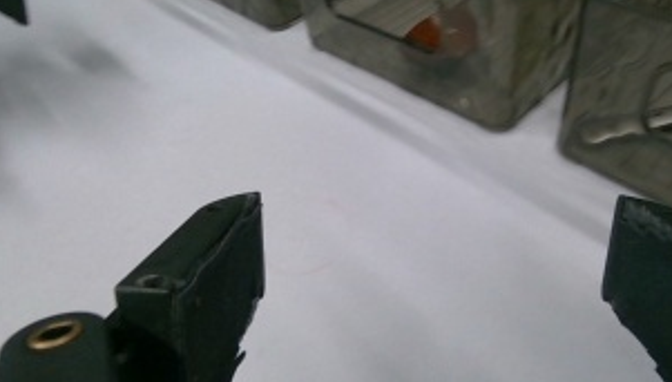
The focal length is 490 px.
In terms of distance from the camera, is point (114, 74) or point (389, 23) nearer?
point (389, 23)

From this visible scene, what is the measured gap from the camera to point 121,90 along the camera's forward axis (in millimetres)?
316

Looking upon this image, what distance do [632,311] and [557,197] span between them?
0.381 feet

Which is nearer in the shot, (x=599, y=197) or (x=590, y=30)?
(x=590, y=30)

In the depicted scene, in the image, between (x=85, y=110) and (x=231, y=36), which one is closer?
(x=85, y=110)

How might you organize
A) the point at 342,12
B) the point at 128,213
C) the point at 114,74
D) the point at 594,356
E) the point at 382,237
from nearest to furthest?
the point at 594,356 < the point at 382,237 < the point at 128,213 < the point at 342,12 < the point at 114,74

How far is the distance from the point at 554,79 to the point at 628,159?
0.07 metres

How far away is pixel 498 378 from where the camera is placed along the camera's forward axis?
0.492 feet

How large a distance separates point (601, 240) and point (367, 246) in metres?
0.09

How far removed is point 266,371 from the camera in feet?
0.56

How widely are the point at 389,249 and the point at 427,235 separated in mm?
16

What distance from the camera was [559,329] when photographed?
15.6 centimetres

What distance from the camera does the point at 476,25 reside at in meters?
0.19

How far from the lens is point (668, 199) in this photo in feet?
0.57

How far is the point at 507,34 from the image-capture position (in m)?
0.19

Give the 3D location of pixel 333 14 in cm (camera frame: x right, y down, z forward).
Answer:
(-0.1, -9.7, 26.8)

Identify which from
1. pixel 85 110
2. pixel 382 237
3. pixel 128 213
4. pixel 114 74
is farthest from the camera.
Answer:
pixel 114 74

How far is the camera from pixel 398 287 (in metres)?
0.18

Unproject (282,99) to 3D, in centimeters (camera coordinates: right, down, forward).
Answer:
(-2.9, -5.1, 27.6)

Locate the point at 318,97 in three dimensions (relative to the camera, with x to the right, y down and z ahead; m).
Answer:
(-0.009, -0.052, 0.271)

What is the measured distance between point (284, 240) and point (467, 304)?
0.263 feet

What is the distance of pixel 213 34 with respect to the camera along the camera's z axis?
0.34 metres

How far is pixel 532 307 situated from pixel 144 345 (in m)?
0.14
